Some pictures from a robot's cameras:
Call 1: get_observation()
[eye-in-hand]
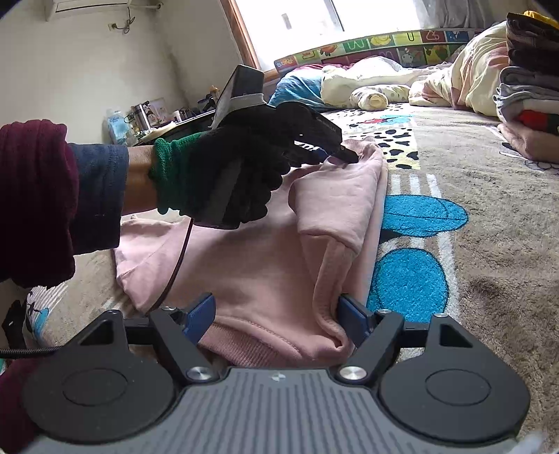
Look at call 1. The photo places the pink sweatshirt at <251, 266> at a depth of 8.4 inches.
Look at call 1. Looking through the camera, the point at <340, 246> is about 5.9 inches away.
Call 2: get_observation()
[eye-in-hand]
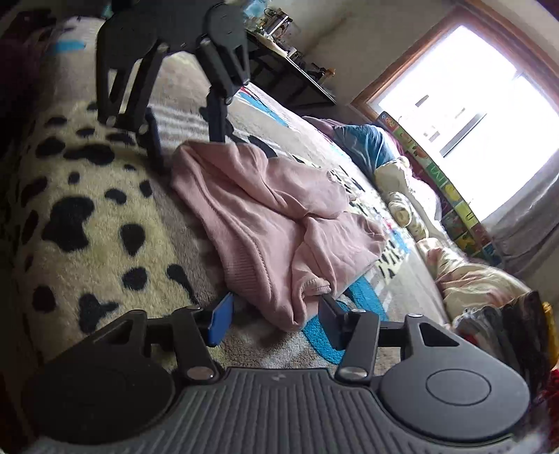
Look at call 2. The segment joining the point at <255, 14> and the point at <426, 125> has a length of 56.9 inches.
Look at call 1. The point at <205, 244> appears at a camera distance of 10.7 inches.
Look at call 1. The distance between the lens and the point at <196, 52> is 68.6 inches.
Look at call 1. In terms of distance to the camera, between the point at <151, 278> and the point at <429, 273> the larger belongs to the point at <151, 278>.
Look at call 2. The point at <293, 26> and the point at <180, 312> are 90.5 inches apart.
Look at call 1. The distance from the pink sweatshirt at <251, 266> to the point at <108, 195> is 5.2 inches.
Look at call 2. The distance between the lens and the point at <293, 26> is 62.6 inches.
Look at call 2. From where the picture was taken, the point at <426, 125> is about 62.3 inches away.
